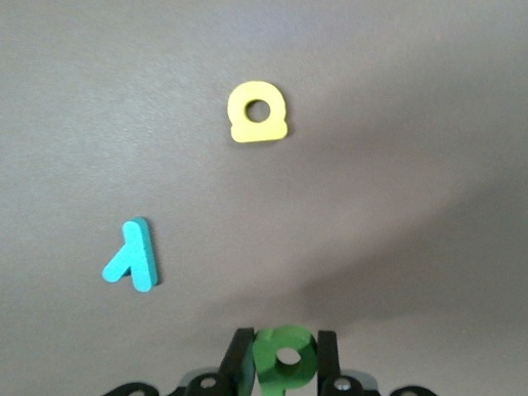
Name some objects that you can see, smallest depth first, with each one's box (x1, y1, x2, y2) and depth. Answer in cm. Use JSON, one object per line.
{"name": "yellow foam letter", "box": [227, 81, 288, 143], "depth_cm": 17.2}
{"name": "blue foam letter", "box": [102, 217, 158, 293], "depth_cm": 18.3}

